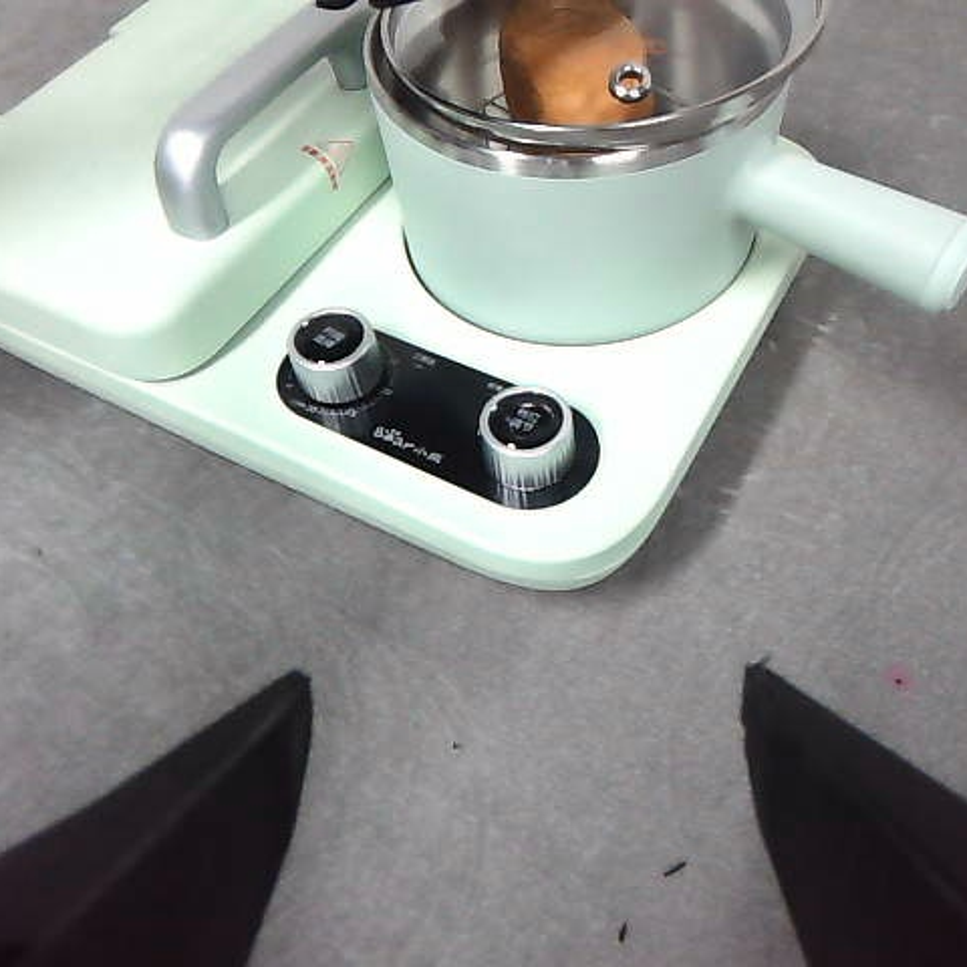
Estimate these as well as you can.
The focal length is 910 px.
Question: If we only count the gripper's forward direction, how far is the potato @ (569,57) from the fingertips?
a. 4.5 cm
b. 8.1 cm
c. 25.7 cm
d. 14.4 cm
Answer: c.

Question: Shift needed to aim at the small steamer @ (565,224), excluding any forward motion?
a. 1.4 cm right, 4.1 cm up
b. 1.4 cm right, 4.1 cm down
Answer: a.

Question: Is the gripper lined up with the potato @ (569,57) to within 4 cm?
a. Yes
b. No
Answer: b.

